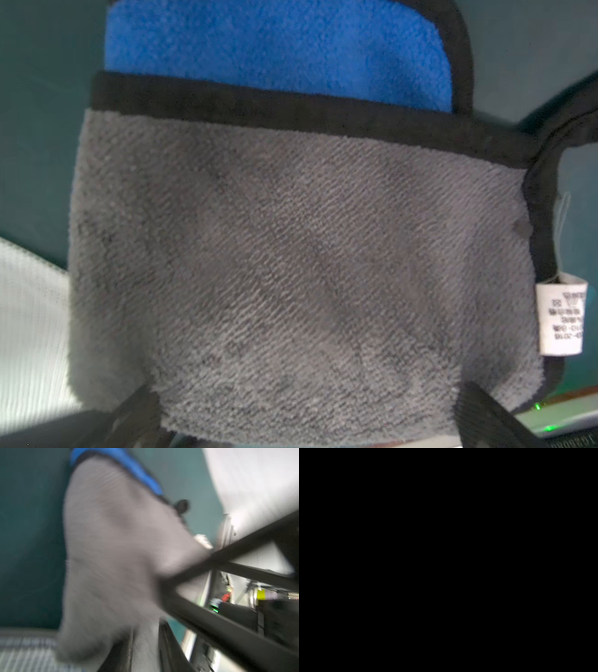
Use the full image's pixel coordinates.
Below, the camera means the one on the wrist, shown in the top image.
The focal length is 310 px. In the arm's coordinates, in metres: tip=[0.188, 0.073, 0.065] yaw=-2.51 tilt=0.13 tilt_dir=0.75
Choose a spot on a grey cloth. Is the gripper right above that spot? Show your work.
Grey cloth: at (297, 264)
Spot straight below the gripper: (312, 407)
Offset right in the picture ≈ -0.007 m
Offset up in the picture ≈ 0.036 m
Picture right, in the arm's axes = (cos(yaw), sin(yaw)) = (cos(-2.51), sin(-2.51)) = (-0.807, -0.590)
Picture up, in the arm's axes = (-sin(yaw), cos(yaw)) = (0.590, -0.807)
Move = offset right * picture right + offset up * picture up = -0.007 * (-0.807, -0.590) + 0.036 * (0.590, -0.807) = (0.027, -0.025) m
New position = tip + move = (0.188, 0.073) + (0.027, -0.025) = (0.215, 0.048) m
Distance to move = sqrt(0.027^2 + (-0.025)^2) = 0.037 m
Lined up (within 0.02 m)? 0.037 >= 0.02, so no
